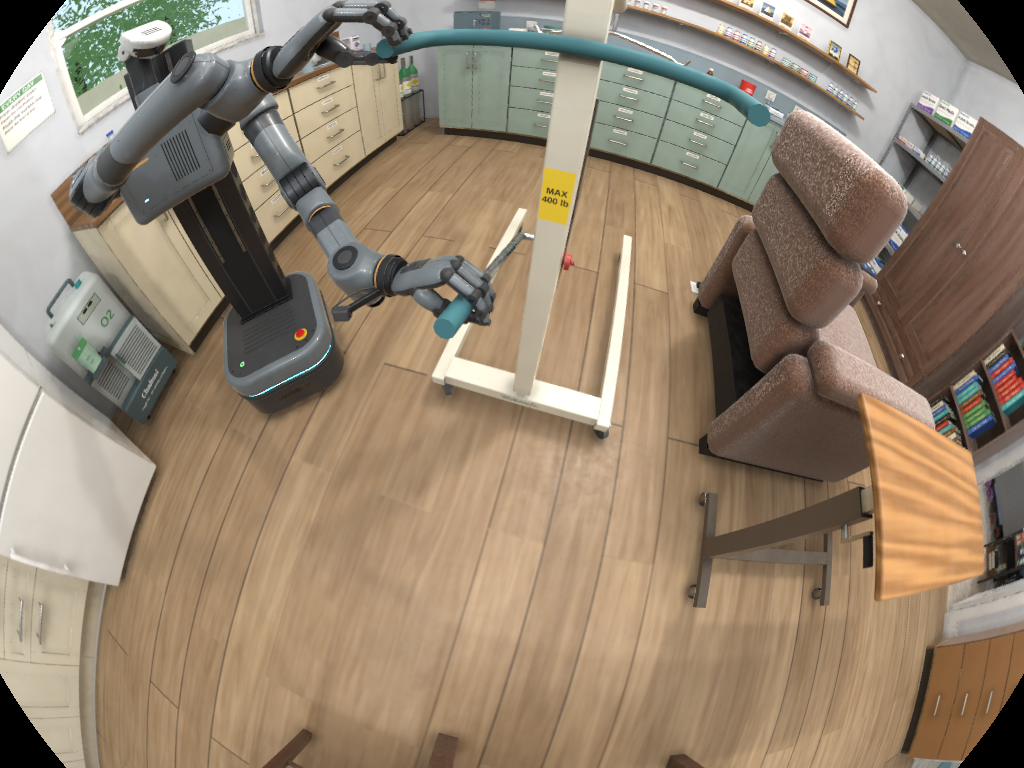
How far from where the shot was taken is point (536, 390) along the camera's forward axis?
109.8cm

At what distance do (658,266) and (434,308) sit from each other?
155.9 centimetres

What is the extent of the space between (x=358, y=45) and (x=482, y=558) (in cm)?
309.6

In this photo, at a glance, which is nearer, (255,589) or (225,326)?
(255,589)

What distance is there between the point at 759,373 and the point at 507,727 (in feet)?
4.84

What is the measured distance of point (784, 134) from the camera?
2.081ft

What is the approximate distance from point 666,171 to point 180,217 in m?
2.95

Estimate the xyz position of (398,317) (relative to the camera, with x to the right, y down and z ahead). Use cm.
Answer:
(-46.4, -27.2, 138.2)

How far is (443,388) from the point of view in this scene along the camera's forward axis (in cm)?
123.3

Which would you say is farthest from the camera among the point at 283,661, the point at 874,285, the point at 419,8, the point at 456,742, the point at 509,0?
the point at 419,8

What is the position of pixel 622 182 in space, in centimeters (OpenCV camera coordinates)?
(78.0, -142.2, 214.2)

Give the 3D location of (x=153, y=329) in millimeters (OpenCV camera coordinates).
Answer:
(-1847, -281, 1141)

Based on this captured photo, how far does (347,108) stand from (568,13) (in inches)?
83.80

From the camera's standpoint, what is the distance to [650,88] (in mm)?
1681

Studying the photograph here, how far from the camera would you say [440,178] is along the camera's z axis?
1993 mm

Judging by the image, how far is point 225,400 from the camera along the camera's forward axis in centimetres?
113.1

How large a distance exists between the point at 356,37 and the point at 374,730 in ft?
11.73

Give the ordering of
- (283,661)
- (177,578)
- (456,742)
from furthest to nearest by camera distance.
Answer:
(177,578) > (283,661) > (456,742)

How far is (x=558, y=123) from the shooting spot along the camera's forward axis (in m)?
0.41

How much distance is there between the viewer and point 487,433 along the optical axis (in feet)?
3.80

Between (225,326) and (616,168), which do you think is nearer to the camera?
(225,326)

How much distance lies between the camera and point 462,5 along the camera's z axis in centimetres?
166.4

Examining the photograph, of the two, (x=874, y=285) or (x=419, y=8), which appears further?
(x=419, y=8)
